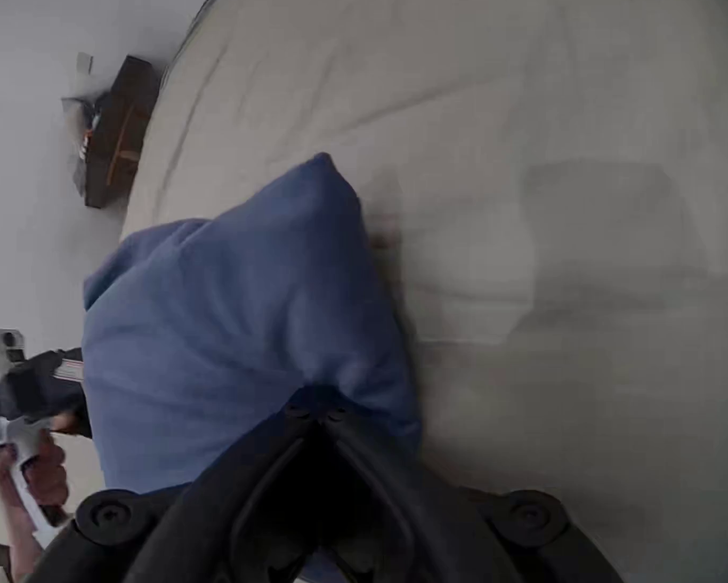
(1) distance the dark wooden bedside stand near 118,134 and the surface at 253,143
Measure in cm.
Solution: Approx. 139.2 cm.
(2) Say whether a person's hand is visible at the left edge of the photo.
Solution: Yes, a hand is visible at the left edge.
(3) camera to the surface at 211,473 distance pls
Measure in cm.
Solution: Approx. 5.9 cm.
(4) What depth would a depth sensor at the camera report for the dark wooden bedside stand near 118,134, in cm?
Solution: Approx. 91.9 cm.
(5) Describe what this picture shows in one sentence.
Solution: A black gripper reaches toward a blue cloth item, possibly a pillow, on a pale fabric-covered surface, with a hand holding another device at the left edge and a dark brown piece of furniture in the background.
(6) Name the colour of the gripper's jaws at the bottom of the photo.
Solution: The gripper's jaws are black.
